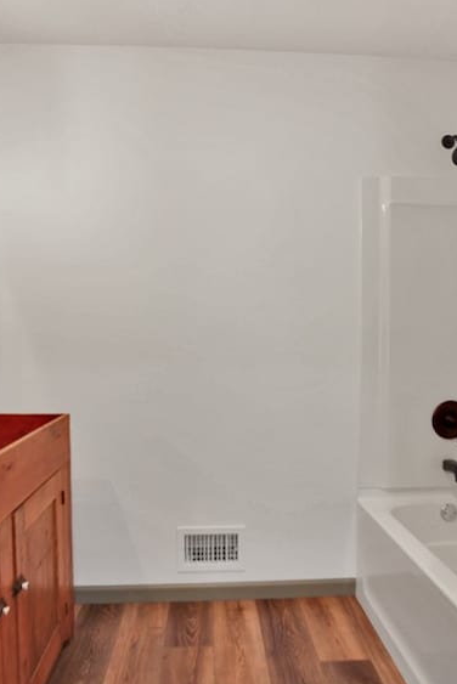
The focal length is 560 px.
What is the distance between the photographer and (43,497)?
6.19ft

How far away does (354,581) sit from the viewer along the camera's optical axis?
8.65 ft

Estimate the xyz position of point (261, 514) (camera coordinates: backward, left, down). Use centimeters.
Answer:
(-261, -16, 80)

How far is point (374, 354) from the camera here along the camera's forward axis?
2626mm

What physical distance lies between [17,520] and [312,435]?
55.7 inches

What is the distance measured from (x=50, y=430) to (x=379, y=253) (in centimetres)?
164

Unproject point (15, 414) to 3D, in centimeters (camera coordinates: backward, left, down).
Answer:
(-220, 83, 28)

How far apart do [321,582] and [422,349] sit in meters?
1.19

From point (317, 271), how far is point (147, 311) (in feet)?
2.65

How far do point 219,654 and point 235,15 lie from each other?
8.27ft

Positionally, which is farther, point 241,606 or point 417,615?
point 241,606

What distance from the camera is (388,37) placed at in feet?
7.99

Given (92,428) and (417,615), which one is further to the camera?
(92,428)

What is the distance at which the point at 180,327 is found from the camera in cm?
258

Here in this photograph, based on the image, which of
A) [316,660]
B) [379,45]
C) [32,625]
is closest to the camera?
[32,625]

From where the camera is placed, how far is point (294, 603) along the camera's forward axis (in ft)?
8.42

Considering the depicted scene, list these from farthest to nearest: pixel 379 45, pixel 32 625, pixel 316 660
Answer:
pixel 379 45 > pixel 316 660 > pixel 32 625

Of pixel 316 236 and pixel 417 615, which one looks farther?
pixel 316 236

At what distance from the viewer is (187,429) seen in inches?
102

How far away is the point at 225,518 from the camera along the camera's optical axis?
8.52 feet

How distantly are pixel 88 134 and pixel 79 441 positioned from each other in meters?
1.38

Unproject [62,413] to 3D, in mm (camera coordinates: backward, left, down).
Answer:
(-2448, 717, 311)

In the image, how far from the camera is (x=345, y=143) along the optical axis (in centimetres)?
262
